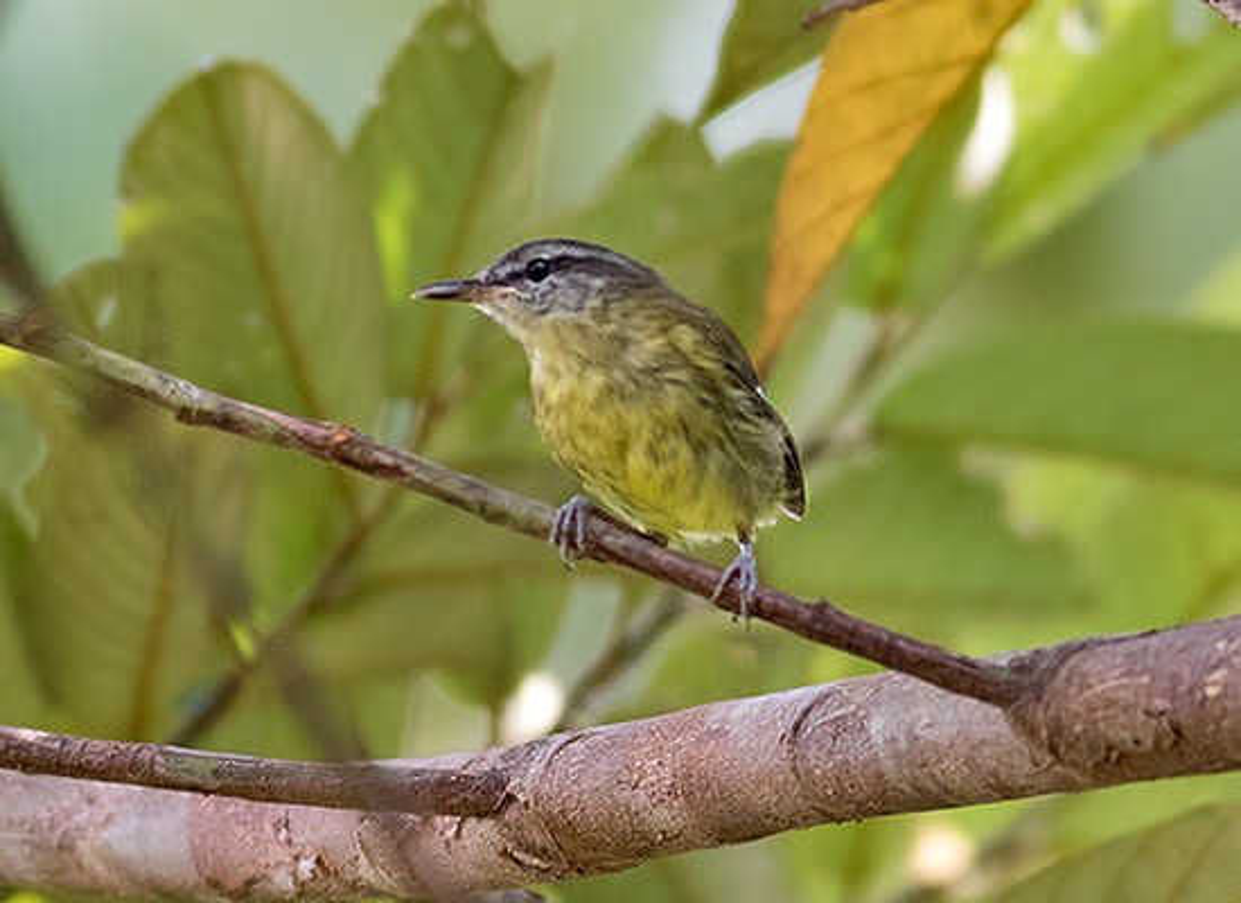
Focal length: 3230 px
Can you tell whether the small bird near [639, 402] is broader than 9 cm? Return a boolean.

False

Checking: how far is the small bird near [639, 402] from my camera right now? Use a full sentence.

The depth of the small bird near [639, 402] is 506 mm.

